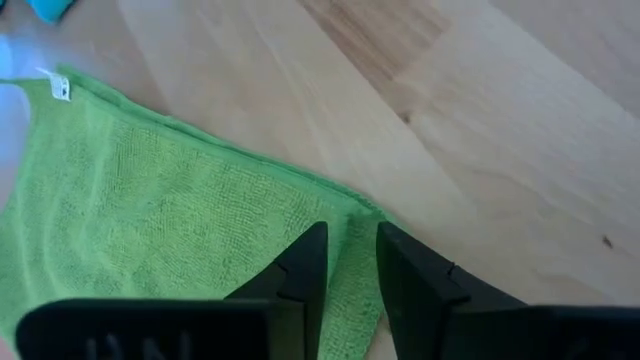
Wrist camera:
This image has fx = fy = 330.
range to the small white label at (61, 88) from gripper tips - 10.1 inches
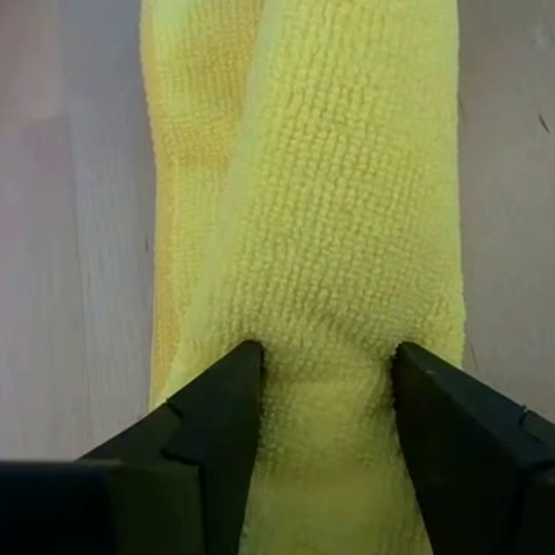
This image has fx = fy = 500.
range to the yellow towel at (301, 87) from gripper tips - 2.3 inches
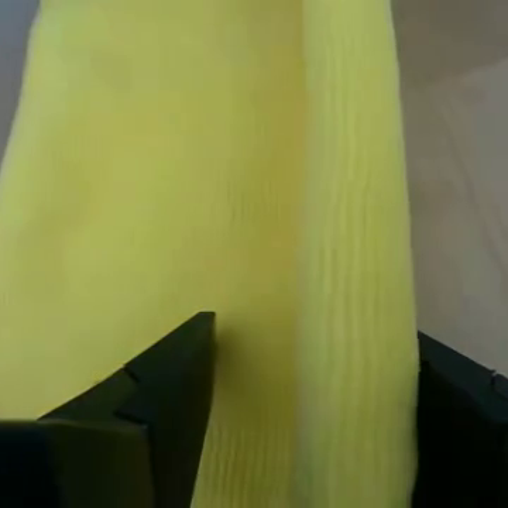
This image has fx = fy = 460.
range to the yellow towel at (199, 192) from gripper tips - 2.2 inches
